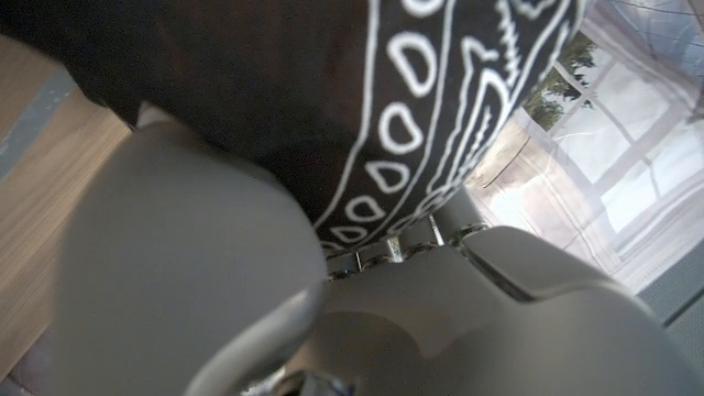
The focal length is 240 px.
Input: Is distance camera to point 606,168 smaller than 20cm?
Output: no
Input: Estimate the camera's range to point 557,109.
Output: approximately 41.1cm
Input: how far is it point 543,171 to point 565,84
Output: approximately 13.7cm
